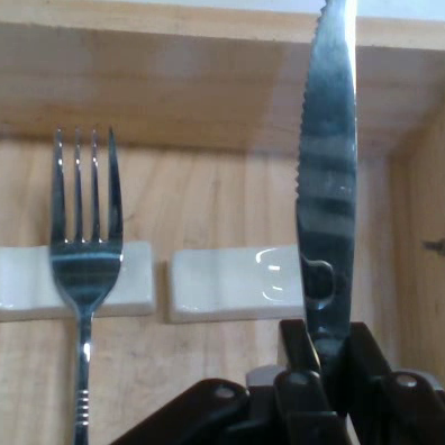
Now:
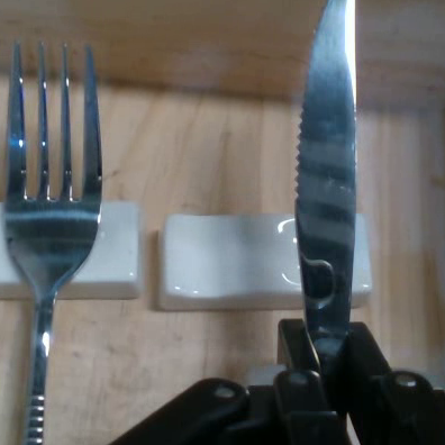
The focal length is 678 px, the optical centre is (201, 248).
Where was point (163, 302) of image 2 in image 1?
[172, 317]
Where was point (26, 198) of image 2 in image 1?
[66, 242]
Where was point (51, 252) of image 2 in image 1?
[87, 283]
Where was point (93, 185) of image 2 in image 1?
[117, 233]
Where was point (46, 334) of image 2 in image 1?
[87, 344]
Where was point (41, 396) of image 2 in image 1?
[85, 390]
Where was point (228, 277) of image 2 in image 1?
[222, 296]
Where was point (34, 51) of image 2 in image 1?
[65, 125]
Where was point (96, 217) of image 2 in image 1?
[119, 256]
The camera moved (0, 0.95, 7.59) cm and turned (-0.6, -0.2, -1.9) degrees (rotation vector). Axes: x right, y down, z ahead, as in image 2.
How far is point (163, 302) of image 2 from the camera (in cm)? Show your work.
Same point in image 1: (172, 317)
Lens distortion: small
Without the rotation = (172, 317) rotated by (0.6, 0.2, 1.9) degrees = (172, 309)
Shift in x = 172 - 163 = 9 px, too small to triangulate
Depth ~ 24.4 cm
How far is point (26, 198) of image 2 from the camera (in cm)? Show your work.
Same point in image 1: (66, 242)
Lens distortion: small
Without the rotation = (66, 242) rotated by (0.6, 0.2, 1.9) degrees = (69, 230)
Shift in x = 69 - 26 = 43 px
Pixels from centre = 69 - 201 = -132 px
Depth = (focal length * move right - pixels from centre * move ahead) / shift = (678 * 0 - (-132) * 7.59) / 43 = (0 - (-1001.88)) / 43 = 1001.88 / 43 = 23.3 cm
